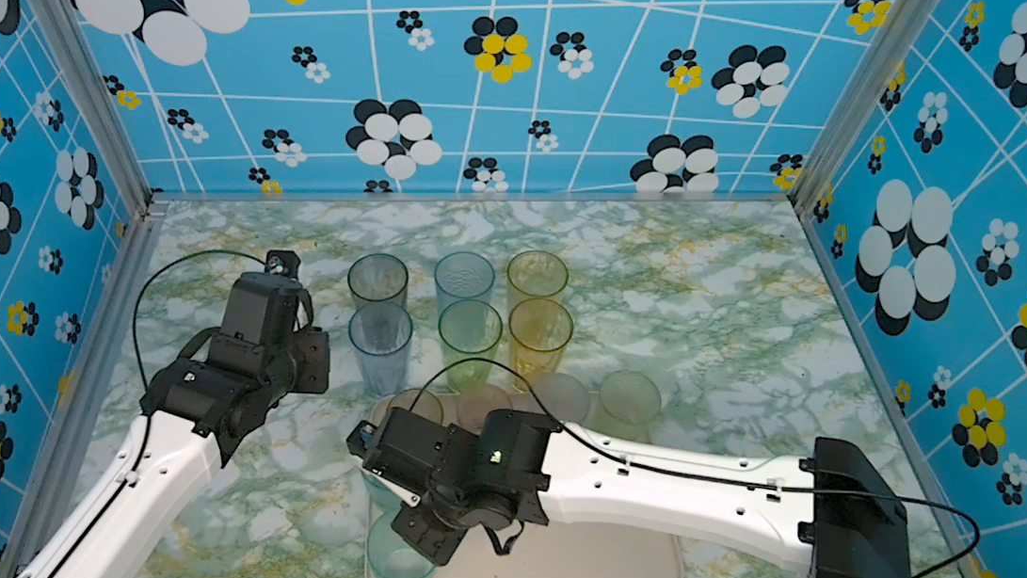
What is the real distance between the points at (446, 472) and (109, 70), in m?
0.851
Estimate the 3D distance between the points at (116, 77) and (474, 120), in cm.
57.1
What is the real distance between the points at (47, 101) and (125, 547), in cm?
76.6
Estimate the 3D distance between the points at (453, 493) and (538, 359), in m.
0.326
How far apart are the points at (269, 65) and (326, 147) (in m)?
0.176
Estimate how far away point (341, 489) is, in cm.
90.0
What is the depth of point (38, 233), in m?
0.962
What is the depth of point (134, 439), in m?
0.509
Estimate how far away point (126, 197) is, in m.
1.232
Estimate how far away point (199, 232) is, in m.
1.186
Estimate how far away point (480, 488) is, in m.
0.525
